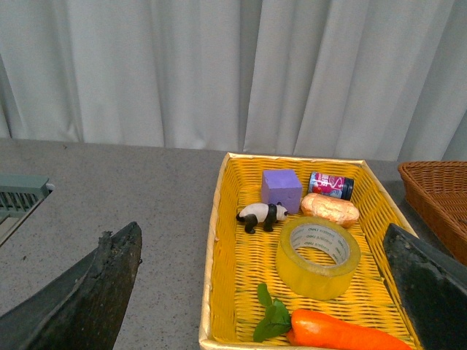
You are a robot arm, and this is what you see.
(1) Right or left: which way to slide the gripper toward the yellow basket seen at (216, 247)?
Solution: left
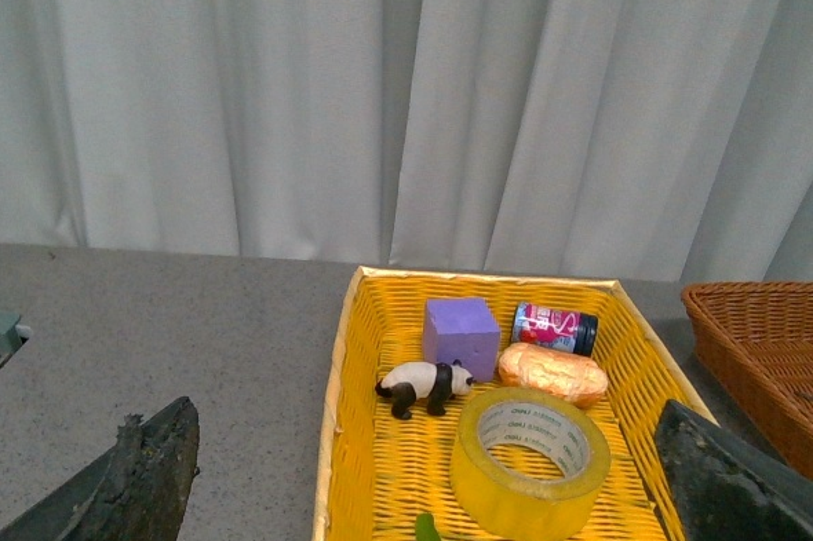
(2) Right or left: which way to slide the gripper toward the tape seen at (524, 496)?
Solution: right
